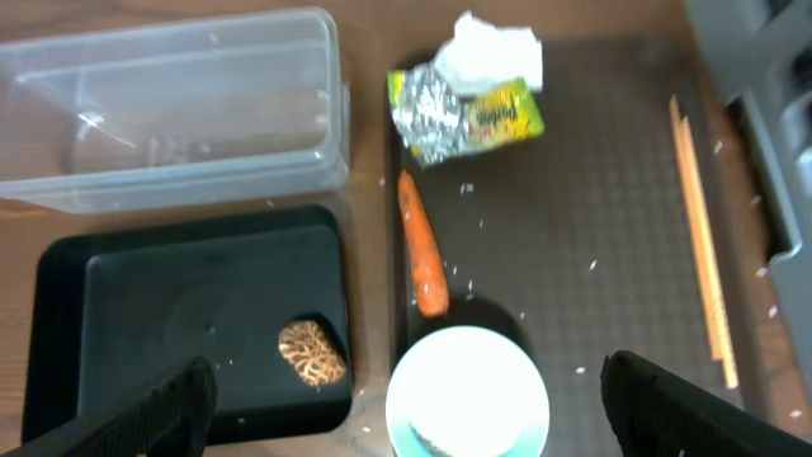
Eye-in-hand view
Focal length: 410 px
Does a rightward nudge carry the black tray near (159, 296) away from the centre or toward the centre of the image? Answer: toward the centre
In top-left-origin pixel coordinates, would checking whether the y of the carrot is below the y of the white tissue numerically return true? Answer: no
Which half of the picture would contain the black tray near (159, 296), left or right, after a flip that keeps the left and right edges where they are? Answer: left
